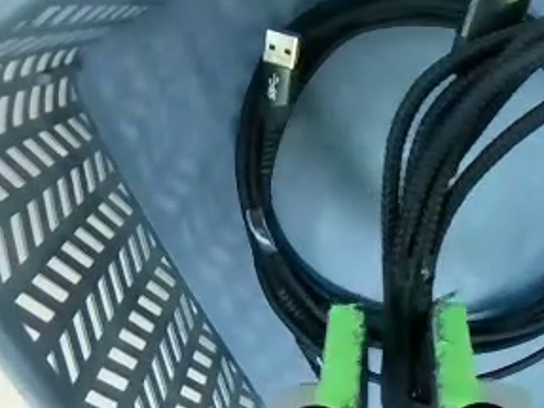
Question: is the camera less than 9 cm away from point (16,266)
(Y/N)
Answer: N

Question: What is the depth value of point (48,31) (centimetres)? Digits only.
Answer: 19

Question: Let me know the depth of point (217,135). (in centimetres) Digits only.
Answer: 28

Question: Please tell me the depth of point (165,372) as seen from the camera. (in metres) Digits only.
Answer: 0.25

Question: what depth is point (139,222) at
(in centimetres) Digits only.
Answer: 28

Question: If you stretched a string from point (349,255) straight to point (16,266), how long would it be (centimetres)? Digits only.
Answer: 15

